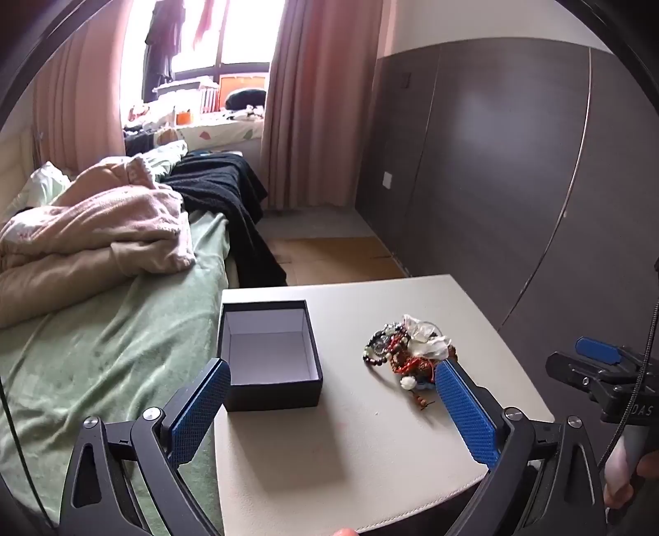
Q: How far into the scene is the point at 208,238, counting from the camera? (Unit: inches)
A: Around 20.4 inches.
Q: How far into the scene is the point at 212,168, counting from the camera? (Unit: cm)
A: 93.7 centimetres or so.
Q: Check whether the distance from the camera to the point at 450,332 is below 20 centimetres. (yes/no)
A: No.
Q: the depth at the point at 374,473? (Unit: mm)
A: It's 198 millimetres away.
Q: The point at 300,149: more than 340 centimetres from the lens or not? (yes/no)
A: No.
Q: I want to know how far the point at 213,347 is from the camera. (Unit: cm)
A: Close to 31.5 centimetres.
